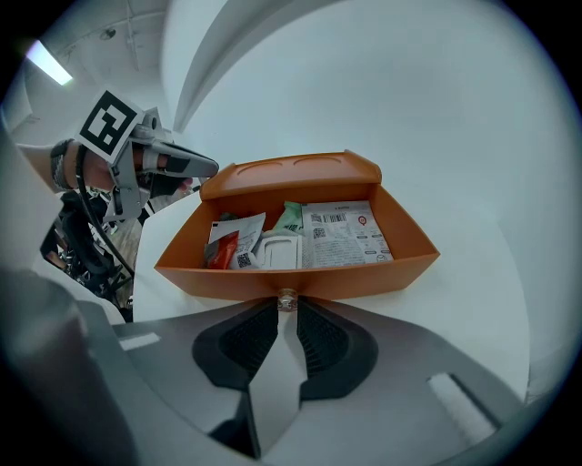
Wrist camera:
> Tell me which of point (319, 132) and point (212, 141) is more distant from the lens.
Point (212, 141)
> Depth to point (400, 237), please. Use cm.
12.9 cm
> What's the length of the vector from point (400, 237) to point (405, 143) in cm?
31.8 cm
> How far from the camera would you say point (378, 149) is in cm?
32.1 cm
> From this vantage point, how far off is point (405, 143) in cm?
25.8 cm
